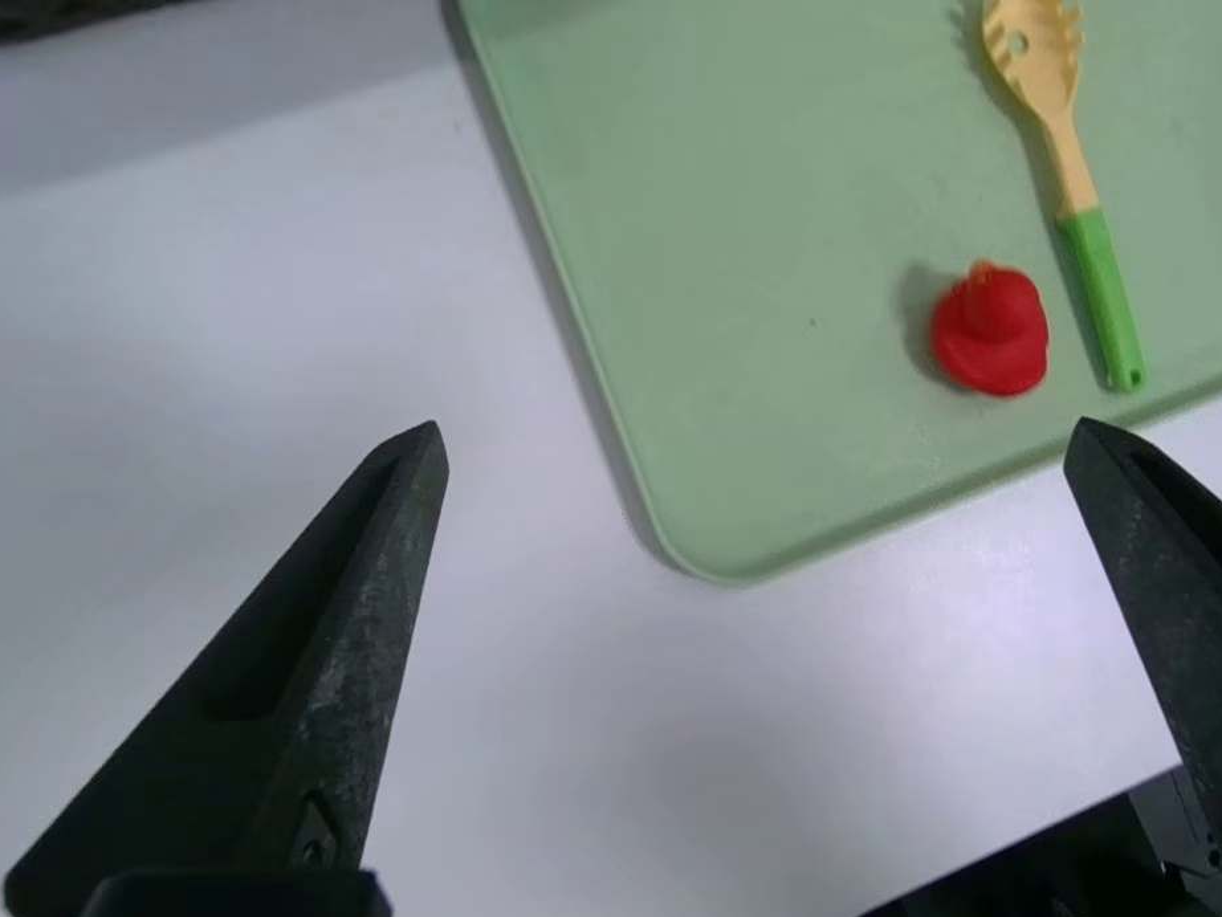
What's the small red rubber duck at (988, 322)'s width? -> Around 4.5 centimetres, I'd say.
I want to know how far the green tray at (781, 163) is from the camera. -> 33.9 centimetres.
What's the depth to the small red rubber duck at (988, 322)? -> I'd say 31.3 centimetres.
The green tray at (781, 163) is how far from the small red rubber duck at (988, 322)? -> Roughly 10.3 centimetres in a straight line.
